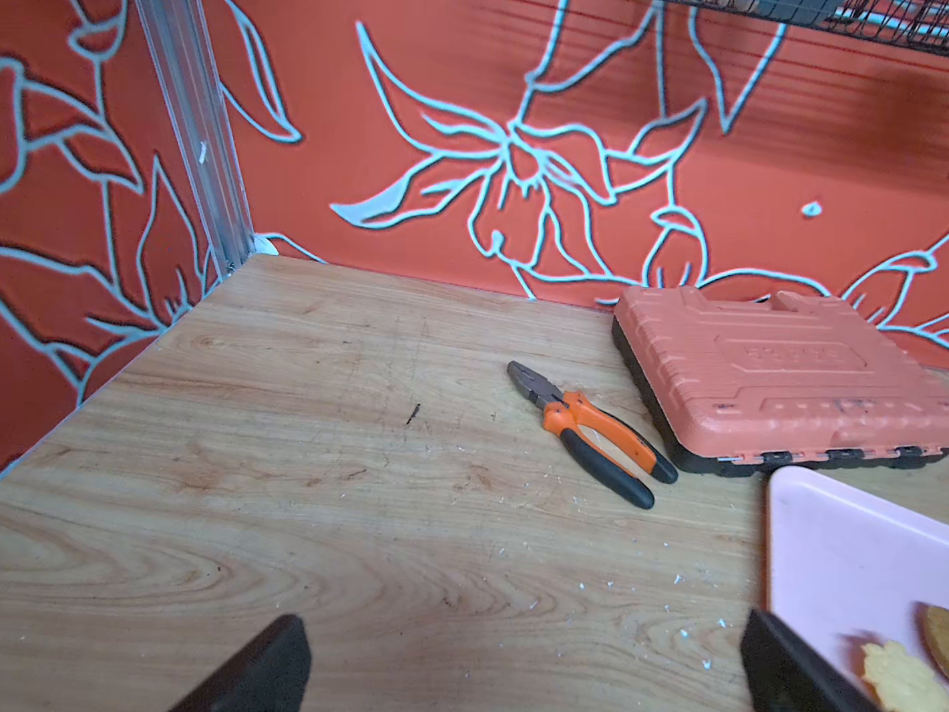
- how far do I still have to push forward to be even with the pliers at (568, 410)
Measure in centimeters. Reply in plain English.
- Moving straight along its axis, the tool tip reaches the level of the pliers at (568, 410) after 25.7 cm.
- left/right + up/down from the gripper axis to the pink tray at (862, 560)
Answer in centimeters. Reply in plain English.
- The in-plane displacement from the gripper axis to the pink tray at (862, 560) amounts to 24.1 cm to the right and 16.0 cm down.
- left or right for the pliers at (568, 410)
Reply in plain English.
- To grasp the pliers at (568, 410), the jaws have to slide right.
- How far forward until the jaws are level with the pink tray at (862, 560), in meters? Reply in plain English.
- To be level with the pink tray at (862, 560), the gripper must still advance 0.167 m.
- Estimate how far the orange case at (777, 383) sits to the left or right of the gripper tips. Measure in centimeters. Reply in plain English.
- Measured sideways from the fingers, the position of the orange case at (777, 383) is 20.7 cm to the right.
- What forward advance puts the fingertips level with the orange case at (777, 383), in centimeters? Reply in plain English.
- The remaining forward travel before the fingers are even with the orange case at (777, 383) is 26.0 cm.
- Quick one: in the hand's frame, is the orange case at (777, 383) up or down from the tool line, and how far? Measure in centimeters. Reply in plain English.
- The gripper's vertical error to the orange case at (777, 383), expressed in its own frame, is 7.6 cm down.
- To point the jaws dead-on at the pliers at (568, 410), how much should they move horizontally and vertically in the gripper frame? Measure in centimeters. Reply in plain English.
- The alignment correction needed for the pliers at (568, 410) in the gripper's frame is 4.0 cm to the right and 9.7 cm down.
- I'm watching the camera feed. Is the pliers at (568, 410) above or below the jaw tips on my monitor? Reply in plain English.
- The pliers at (568, 410) appears above the jaw tips in the image.
